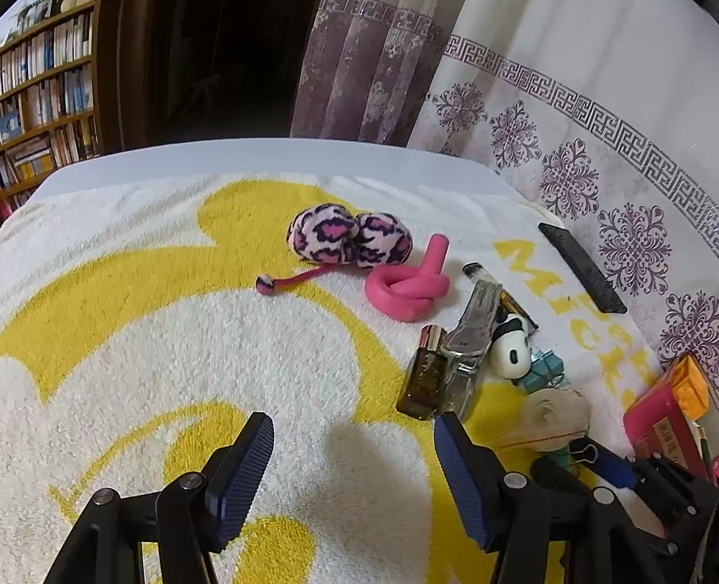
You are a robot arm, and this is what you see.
The scene depth at point (189, 209) is 0.25 metres.
Point (502, 405) lies at roughly 0.18 metres from the camera.
The depth of point (472, 371) is 0.17 metres.
Point (224, 456) and point (325, 353) are 0.10 metres apart.
The straight-line distance between point (465, 578) and point (189, 209) is 0.33 metres.
Measured point to point, point (472, 371) and point (502, 405) are 0.04 metres apart.
